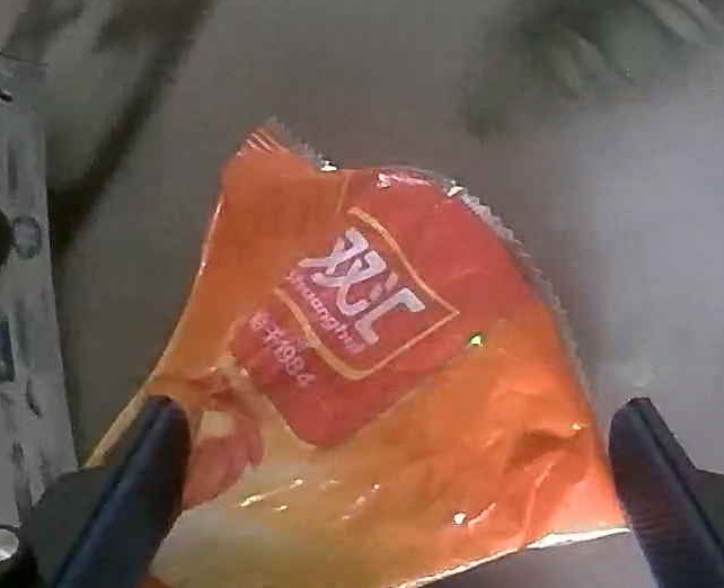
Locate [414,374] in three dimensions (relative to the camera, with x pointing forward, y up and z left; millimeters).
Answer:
(117, -14, -9)

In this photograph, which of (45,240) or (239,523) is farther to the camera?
(45,240)

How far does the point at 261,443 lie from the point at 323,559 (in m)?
0.02

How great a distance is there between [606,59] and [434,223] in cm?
5.7

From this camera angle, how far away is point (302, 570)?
0.390 ft

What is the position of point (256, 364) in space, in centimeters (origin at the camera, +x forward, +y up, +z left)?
(12.5, -1.3, 1.9)

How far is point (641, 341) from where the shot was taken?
130mm

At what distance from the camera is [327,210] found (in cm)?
13.0

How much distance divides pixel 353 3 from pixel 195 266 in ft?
0.27

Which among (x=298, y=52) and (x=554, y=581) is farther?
(x=298, y=52)

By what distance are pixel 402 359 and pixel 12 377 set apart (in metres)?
0.13

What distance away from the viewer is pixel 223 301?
131 mm

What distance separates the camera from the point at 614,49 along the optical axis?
0.14 meters

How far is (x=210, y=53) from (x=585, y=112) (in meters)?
0.11

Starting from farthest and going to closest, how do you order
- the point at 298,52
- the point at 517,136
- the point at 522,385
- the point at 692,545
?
the point at 298,52, the point at 517,136, the point at 522,385, the point at 692,545

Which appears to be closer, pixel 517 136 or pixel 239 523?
pixel 239 523

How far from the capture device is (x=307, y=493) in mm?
119

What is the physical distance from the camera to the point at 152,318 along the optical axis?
0.624 feet

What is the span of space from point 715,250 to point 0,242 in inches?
6.78

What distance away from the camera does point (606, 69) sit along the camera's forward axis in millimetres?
138

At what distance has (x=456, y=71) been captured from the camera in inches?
6.08

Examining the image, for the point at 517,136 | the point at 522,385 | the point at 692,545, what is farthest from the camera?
the point at 517,136

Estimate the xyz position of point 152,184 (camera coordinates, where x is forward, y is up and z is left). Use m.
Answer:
(0.196, 0.031, 0.062)
